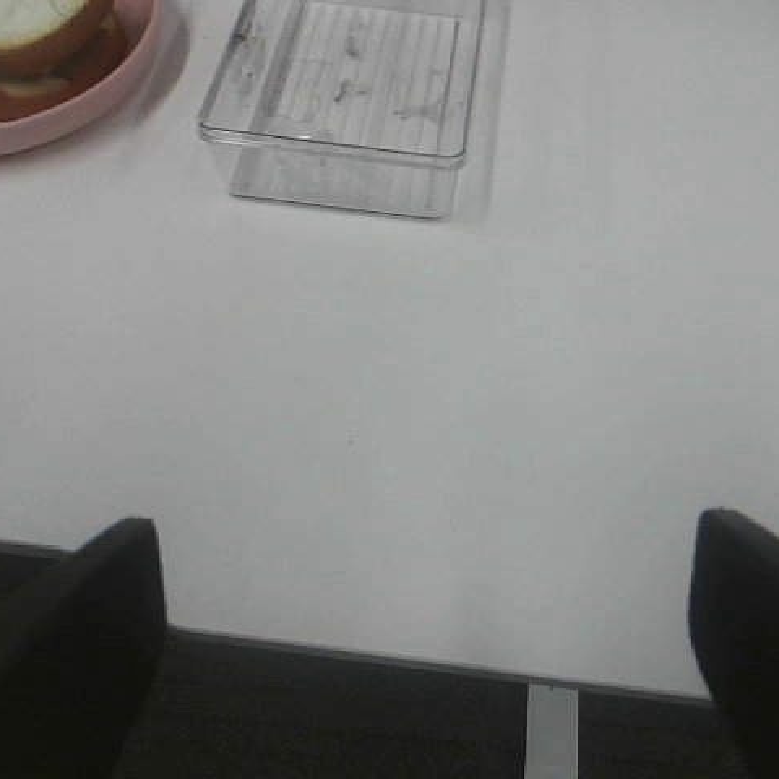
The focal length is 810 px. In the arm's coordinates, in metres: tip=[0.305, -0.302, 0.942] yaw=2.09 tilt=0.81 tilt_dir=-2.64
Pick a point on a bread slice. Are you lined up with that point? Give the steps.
Bread slice: at (7, 39)
Where the gripper would land if lowered vertically: (394, 685)
Gap right in the image ~ -0.199 m
Gap up in the image ~ 0.298 m
Image right, in the arm's axes = (cos(yaw), sin(yaw)) = (cos(2.09), sin(2.09)) = (-0.496, 0.868)
Image up, in the arm's axes = (-sin(yaw), cos(yaw)) = (-0.868, -0.496)
Move = gap right * image right + gap up * image up = -0.199 * (-0.496, 0.868) + 0.298 * (-0.868, -0.496) = (-0.160, -0.321) m
Target = tip + move = (0.305, -0.302) + (-0.160, -0.321) = (0.145, -0.623) m
Distance to move = sqrt((-0.160)**2 + (-0.321)**2) = 0.359 m
Lined up (within 0.02 m)? 0.359 >= 0.02, so no
